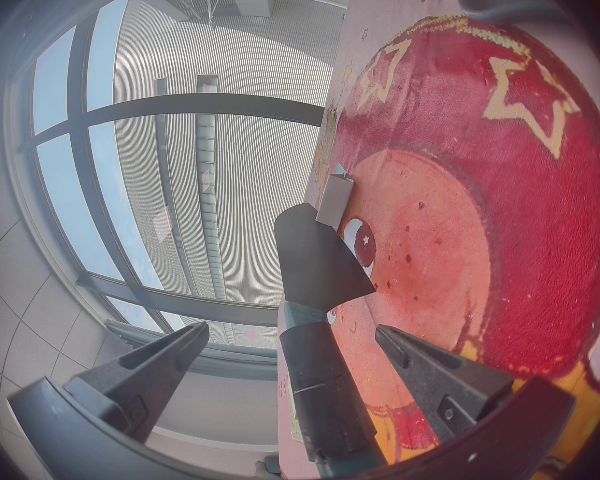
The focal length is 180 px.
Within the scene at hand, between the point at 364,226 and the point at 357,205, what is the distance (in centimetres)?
2.6

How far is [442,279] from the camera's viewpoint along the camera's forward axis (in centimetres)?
6.8

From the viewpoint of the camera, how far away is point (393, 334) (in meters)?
0.078

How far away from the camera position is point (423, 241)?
8.3 cm

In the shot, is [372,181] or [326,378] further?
[372,181]

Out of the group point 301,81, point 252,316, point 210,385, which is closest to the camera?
point 301,81

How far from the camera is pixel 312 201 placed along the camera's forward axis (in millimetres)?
355

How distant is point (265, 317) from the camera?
1.459 m

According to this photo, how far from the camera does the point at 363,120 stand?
158 millimetres

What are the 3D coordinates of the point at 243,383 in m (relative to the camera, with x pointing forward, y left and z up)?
(2.502, 0.972, -2.523)

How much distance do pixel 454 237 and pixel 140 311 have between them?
2577mm

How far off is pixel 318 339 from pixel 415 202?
92mm

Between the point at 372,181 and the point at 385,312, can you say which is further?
the point at 372,181

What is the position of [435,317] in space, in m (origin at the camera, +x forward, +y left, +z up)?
(0.068, -0.064, -0.036)

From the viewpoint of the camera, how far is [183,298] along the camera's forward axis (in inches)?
54.33

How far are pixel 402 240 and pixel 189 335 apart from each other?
5.10 inches

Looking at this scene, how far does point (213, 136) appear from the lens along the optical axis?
2.261ft

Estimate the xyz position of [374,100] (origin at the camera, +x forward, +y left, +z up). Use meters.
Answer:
(0.135, -0.072, 0.132)

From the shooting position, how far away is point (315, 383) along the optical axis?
6.4 cm

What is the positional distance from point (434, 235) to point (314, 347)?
0.081 metres

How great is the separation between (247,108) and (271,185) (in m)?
0.413

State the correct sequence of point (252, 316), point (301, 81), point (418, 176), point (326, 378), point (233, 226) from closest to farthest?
point (326, 378) → point (418, 176) → point (301, 81) → point (233, 226) → point (252, 316)

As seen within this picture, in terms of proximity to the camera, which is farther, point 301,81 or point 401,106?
point 301,81
